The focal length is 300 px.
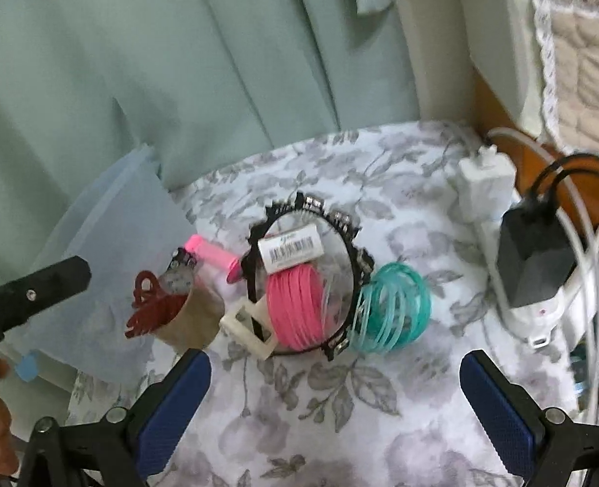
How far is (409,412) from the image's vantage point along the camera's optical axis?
17.8 cm

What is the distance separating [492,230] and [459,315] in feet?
0.258

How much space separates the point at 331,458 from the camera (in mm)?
177

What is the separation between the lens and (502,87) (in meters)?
0.211

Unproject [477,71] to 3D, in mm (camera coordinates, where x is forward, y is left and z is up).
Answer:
(277, -210, 219)

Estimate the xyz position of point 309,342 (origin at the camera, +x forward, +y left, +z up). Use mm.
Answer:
(213, -7, -72)

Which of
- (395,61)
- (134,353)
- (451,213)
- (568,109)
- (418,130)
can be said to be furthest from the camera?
(418,130)

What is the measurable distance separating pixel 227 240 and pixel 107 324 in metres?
0.196

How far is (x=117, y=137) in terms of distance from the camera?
498 mm

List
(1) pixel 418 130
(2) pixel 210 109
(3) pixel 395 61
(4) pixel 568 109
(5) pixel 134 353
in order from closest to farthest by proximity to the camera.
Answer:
(4) pixel 568 109, (5) pixel 134 353, (3) pixel 395 61, (1) pixel 418 130, (2) pixel 210 109

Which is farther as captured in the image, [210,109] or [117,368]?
[210,109]

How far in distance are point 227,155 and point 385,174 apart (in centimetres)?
29.7

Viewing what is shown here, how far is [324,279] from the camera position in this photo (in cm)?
29.1

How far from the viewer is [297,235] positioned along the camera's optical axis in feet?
0.722

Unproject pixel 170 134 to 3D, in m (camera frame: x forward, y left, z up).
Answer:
(0.495, 0.242, 0.202)

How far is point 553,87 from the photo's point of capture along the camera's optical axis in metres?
0.152

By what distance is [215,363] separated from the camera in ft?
0.914

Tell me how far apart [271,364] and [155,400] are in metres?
0.191

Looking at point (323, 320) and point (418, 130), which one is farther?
point (418, 130)

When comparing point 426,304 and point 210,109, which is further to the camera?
point 210,109

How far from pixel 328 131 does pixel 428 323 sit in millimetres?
346

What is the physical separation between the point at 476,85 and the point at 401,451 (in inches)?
16.55

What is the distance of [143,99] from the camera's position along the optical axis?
428 millimetres
